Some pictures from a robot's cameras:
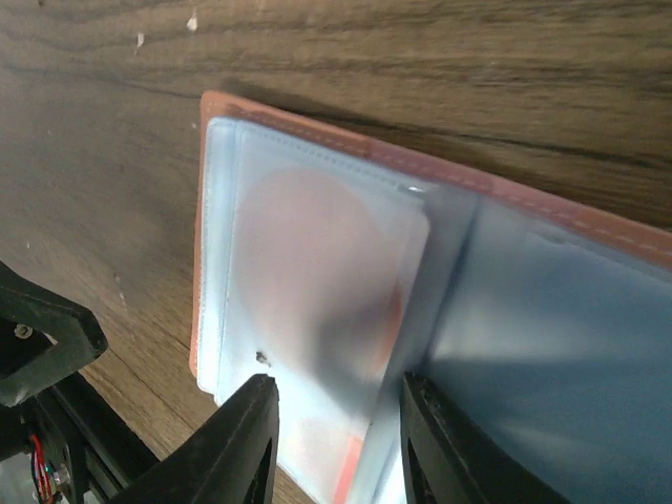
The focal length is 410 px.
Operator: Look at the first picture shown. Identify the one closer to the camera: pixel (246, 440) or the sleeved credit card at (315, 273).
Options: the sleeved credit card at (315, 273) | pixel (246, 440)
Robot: pixel (246, 440)
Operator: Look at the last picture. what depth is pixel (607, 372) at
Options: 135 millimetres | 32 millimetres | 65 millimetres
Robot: 65 millimetres
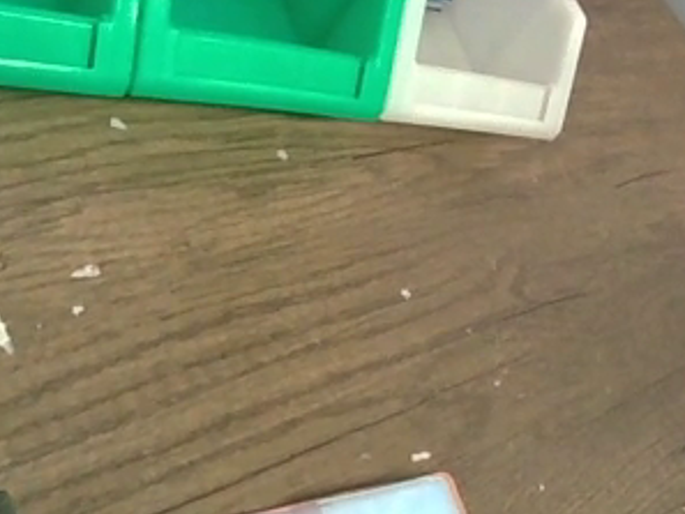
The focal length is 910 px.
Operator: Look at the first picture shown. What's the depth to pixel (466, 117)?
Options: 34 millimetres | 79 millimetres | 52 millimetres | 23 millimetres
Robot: 79 millimetres
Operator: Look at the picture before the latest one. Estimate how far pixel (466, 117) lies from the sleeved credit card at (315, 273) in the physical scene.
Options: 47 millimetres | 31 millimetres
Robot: 47 millimetres
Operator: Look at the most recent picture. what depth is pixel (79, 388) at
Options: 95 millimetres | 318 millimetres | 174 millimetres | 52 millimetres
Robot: 318 millimetres
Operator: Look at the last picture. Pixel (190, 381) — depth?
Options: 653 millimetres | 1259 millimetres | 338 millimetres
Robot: 338 millimetres
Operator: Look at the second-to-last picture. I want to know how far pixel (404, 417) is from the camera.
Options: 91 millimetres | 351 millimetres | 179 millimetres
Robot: 91 millimetres
